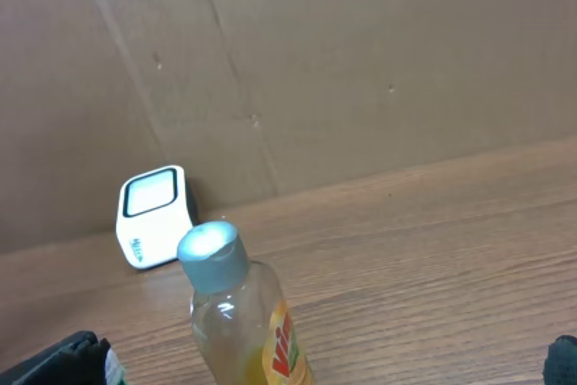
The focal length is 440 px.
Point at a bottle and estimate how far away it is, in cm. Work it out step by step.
Pixel: (252, 350)
Endpoints: (204, 357), (290, 322)
Size in the image = sqrt((290 - 204)^2 + (357 - 322)^2) = 93 px
Physical size ≈ 4.8 cm
Distance = focal length * physical size / size in the image = 440 * 4.8 / 93 = 22.7 cm
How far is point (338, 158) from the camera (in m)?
0.63
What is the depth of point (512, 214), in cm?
45.6
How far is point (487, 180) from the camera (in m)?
0.54
